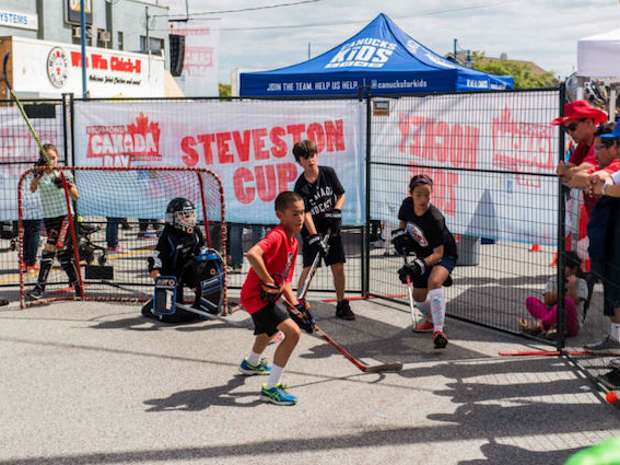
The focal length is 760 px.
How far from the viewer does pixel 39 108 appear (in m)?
9.97

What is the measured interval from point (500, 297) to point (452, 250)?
191 centimetres

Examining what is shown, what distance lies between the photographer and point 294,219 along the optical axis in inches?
228

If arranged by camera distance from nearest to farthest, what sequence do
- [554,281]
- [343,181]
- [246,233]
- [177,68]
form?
[554,281] < [343,181] < [246,233] < [177,68]

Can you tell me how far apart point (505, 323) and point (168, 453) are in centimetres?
445

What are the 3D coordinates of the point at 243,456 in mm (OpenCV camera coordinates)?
(-411, 1383, 4693)

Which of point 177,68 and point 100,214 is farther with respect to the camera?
point 177,68

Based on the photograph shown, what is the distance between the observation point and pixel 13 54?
26234mm

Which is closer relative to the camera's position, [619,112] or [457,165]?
[457,165]

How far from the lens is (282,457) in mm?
4673

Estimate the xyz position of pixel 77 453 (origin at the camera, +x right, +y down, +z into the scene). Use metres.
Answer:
(-1.45, 1.37, 4.75)

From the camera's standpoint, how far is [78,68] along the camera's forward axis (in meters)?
31.1

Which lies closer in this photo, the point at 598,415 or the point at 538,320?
the point at 598,415

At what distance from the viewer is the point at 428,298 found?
755 centimetres

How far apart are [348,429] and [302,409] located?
51cm

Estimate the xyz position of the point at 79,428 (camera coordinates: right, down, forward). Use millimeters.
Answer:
(-1562, 1325, 5174)

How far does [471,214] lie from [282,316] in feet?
9.87

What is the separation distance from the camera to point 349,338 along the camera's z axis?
753 centimetres

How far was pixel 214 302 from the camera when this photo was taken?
827 cm

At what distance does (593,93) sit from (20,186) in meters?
9.63

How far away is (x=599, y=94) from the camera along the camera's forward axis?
43.9ft

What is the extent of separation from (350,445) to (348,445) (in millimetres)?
14

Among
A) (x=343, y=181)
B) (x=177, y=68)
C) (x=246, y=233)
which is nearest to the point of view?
(x=343, y=181)
